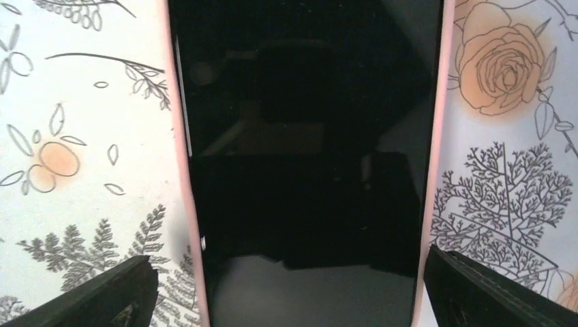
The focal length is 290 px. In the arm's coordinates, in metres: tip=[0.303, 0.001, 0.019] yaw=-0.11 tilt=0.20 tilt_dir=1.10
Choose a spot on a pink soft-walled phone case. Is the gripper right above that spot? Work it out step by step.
Pink soft-walled phone case: pixel (183, 153)
Where the gripper would land: (294, 257)
Gap right in the picture ≈ -0.034 m
Gap up in the picture ≈ 0.037 m
Picture right, in the arm's axes = (cos(yaw), sin(yaw)) = (cos(-0.11), sin(-0.11)) = (0.994, -0.110)
Picture up, in the arm's axes = (-sin(yaw), cos(yaw)) = (0.110, 0.994)
Move = gap right × picture right + gap up × picture up = -0.034 × (0.994, -0.110) + 0.037 × (0.110, 0.994) = (-0.030, 0.041) m
New position = tip + move = (0.303, 0.001) + (-0.030, 0.041) = (0.273, 0.042) m
Distance to move = √((-0.030)² + 0.041²) = 0.051 m
Lined up (within 0.02 m)? 0.051 ≥ 0.02, so no
